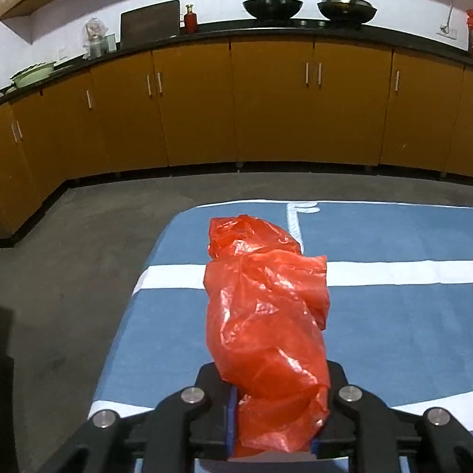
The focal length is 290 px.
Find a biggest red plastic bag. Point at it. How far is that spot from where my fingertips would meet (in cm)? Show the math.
Where the fingertips would meet: at (271, 344), depth ≈ 13.1 cm
Biggest red plastic bag: at (268, 293), depth ≈ 9.4 cm
Ahead = object depth - fingertip depth = 9.4 - 13.1 = -3.7 cm
Right of the fingertips ≈ -0.1 cm
Down from the fingertips ≈ -2.7 cm
Distance = √(ahead² + right² + down²) = √((-3.7)² + (-0.1)² + (-2.7)²) = 4.6 cm
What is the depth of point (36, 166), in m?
1.185
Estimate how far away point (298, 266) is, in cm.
11.3
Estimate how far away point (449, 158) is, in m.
1.364
